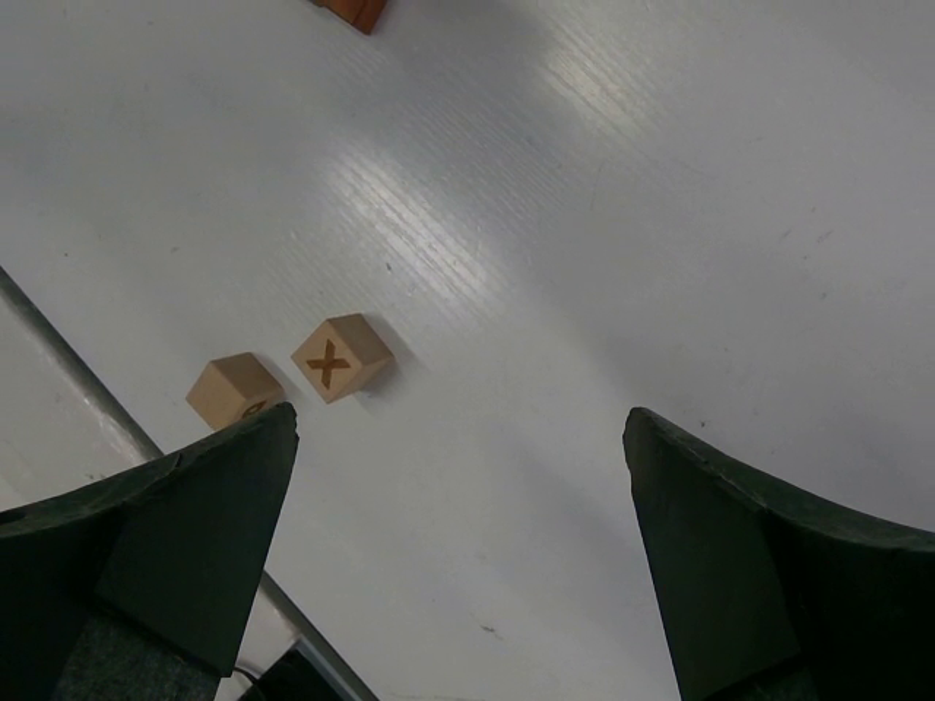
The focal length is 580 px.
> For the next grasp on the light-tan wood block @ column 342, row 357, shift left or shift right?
Left
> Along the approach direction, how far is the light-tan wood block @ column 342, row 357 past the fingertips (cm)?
8.7 centimeters
